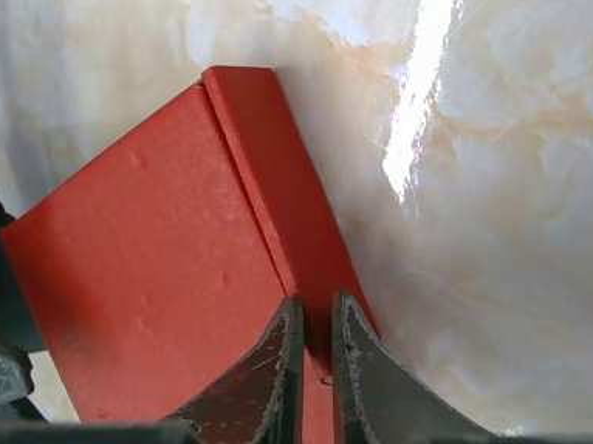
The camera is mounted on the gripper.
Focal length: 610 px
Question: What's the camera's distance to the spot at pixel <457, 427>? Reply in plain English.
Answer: Around 75 mm.

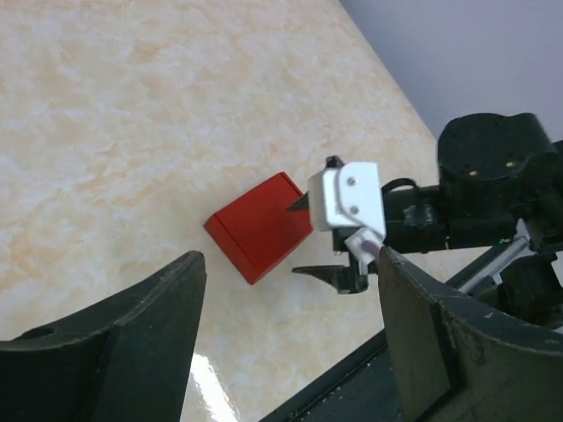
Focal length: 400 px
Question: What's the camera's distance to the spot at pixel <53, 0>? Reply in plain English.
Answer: Around 479 mm.

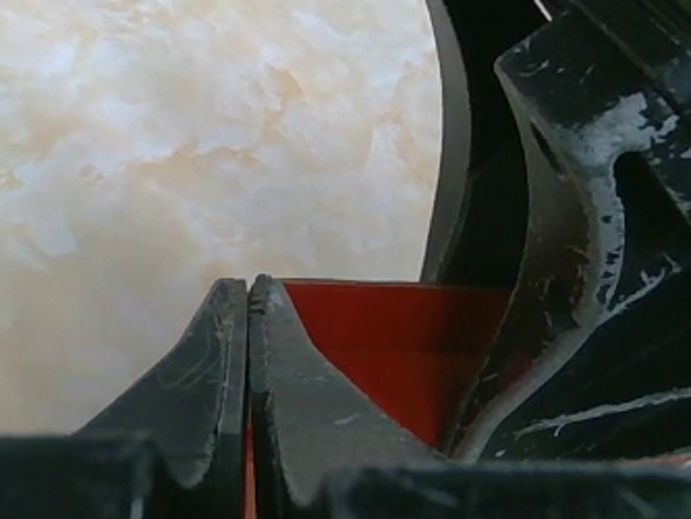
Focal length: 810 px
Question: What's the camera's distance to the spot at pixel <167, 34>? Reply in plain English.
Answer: Around 330 mm.

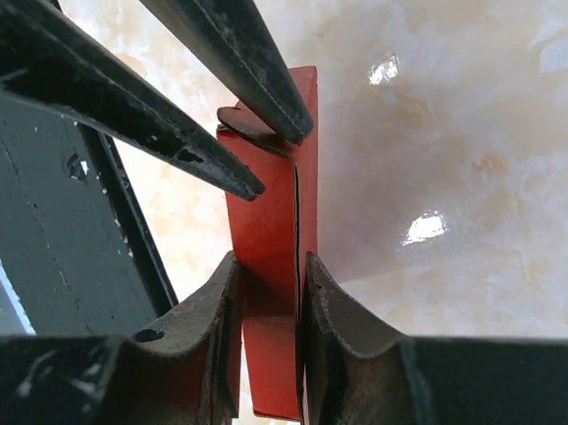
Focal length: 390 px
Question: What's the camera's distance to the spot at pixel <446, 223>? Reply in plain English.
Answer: Around 206 mm.

